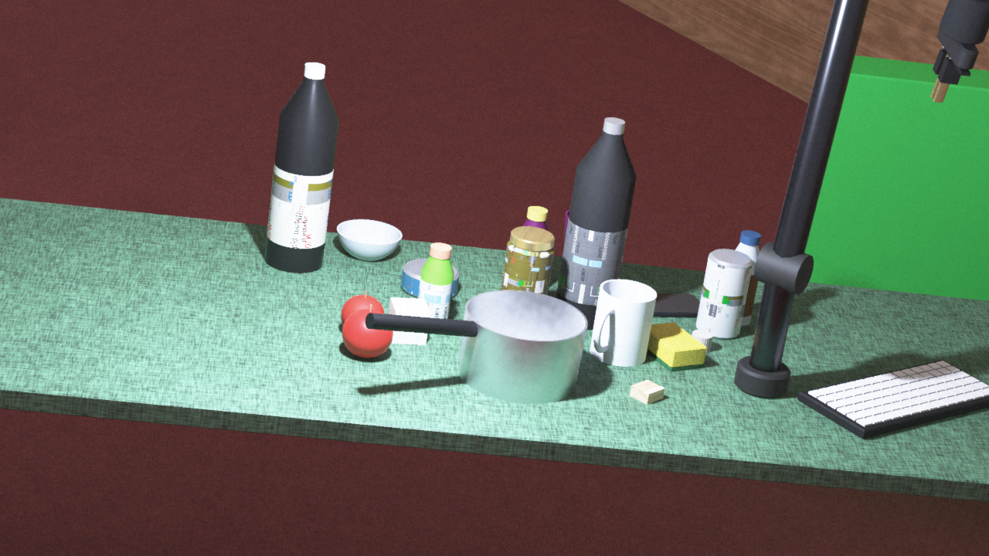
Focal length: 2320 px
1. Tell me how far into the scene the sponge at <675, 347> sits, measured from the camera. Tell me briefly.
About 3.30 metres from the camera.
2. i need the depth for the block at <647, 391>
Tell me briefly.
It's about 3.19 metres away.
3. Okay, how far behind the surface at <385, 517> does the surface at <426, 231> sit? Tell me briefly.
About 1.30 metres further away.
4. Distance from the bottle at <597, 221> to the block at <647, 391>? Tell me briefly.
They're about 0.29 metres apart.
